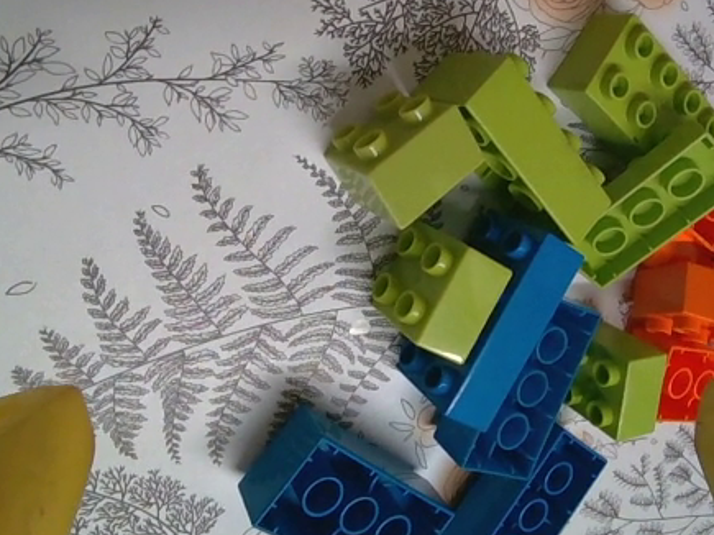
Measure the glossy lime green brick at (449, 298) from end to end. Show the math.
Actual size: about 3.5 cm
Endpoints: (389, 265), (486, 319)
Size in the image = sqrt((486 - 389)^2 + (319 - 265)^2) = 111 px
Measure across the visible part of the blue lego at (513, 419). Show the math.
Actual size: about 5.8 cm
Endpoints: (465, 467), (586, 349)
Size in the image = sqrt((586 - 465)^2 + (467 - 349)^2) = 169 px
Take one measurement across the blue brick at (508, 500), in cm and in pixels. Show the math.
Actual size: about 3.8 cm
Endpoints: (477, 479), (559, 534)
Size in the image = sqrt((559 - 477)^2 + (534 - 479)^2) = 99 px
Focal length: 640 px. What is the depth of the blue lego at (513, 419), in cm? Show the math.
Depth = focal length * actual size / size in the image = 640 * 5.8 / 169 = 22.0 cm
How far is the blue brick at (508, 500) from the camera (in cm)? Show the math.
Depth = focal length * actual size / size in the image = 640 * 3.8 / 99 = 24.6 cm
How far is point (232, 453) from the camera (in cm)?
19.7
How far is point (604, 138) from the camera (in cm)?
23.0
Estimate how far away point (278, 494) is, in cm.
18.0
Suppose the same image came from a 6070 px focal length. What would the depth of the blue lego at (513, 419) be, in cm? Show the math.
Depth = focal length * actual size / size in the image = 6070 * 5.8 / 169 = 208.3 cm
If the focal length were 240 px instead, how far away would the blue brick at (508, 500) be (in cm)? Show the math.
Depth = focal length * actual size / size in the image = 240 * 3.8 / 99 = 9.2 cm
